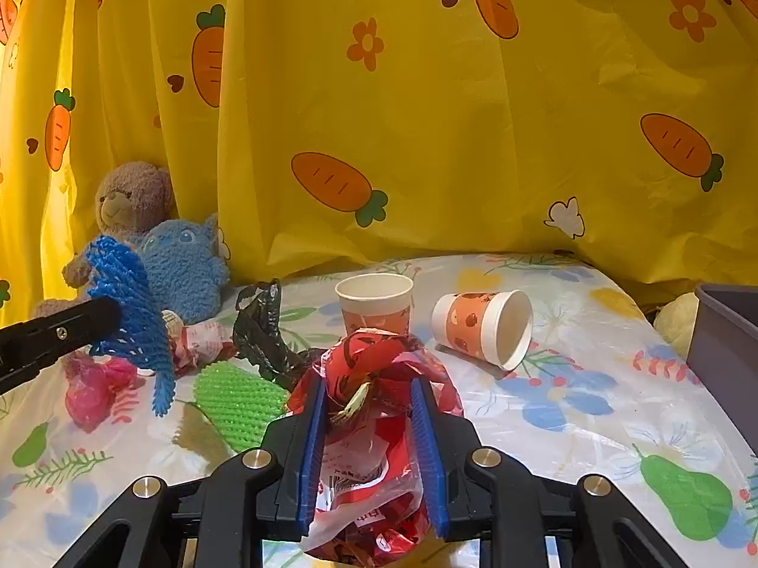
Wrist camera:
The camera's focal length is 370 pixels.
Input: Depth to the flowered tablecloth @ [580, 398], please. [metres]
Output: 0.258 m
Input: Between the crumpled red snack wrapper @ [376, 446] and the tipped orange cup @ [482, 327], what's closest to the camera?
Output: The crumpled red snack wrapper
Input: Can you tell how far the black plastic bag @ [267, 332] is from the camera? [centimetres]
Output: 30.1 cm
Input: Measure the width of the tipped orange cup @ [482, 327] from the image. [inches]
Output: 2.4 in
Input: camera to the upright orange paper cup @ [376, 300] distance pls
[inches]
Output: 12.0 in
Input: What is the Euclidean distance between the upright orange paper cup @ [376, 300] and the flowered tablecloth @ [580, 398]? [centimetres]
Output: 19.1 cm
